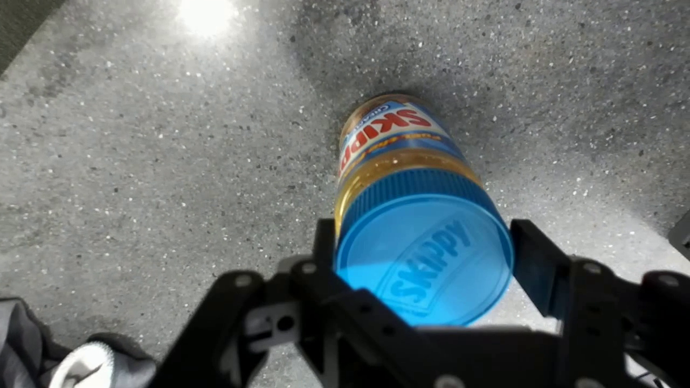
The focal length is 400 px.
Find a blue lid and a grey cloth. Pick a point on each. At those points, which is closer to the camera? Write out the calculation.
Blue lid: at (425, 247), depth ≈ 16.2 cm
Grey cloth: at (32, 354), depth ≈ 36.4 cm
Comparison: 16.2 < 36.4
Closer: blue lid
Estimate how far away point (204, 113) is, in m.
0.273
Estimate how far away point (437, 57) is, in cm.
26.0
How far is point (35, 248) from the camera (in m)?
0.326
